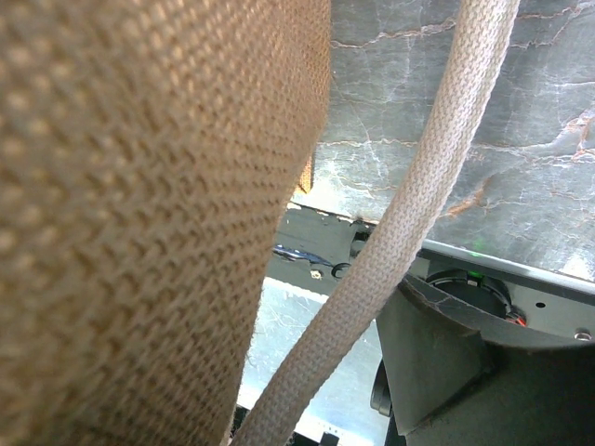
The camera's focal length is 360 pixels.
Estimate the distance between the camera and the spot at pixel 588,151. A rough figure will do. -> 203 mm
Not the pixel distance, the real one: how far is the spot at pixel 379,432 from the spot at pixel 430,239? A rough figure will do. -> 409 mm
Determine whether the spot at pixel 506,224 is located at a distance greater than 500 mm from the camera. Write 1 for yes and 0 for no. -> 0
